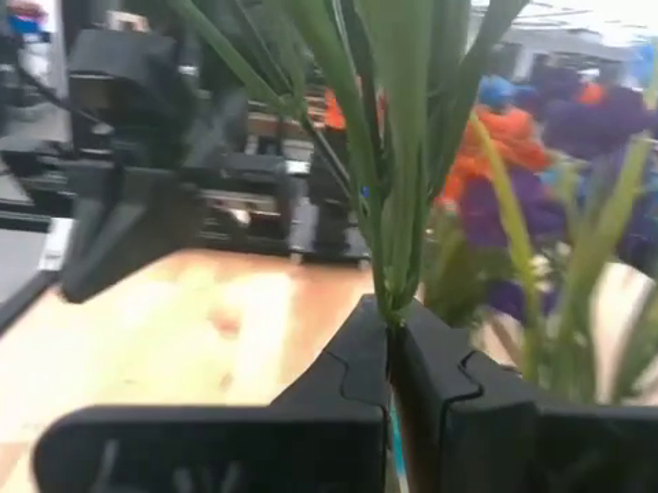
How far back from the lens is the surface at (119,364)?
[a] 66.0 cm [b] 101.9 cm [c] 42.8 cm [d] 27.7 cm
c
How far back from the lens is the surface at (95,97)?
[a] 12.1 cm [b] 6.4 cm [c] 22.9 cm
c
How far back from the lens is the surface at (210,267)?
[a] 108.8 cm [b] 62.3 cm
b
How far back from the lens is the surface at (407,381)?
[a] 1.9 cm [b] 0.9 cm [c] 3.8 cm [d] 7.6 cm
d
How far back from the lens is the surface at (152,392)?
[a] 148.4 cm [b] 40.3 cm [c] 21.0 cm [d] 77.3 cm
b
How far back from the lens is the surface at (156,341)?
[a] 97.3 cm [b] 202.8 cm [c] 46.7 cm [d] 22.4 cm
c
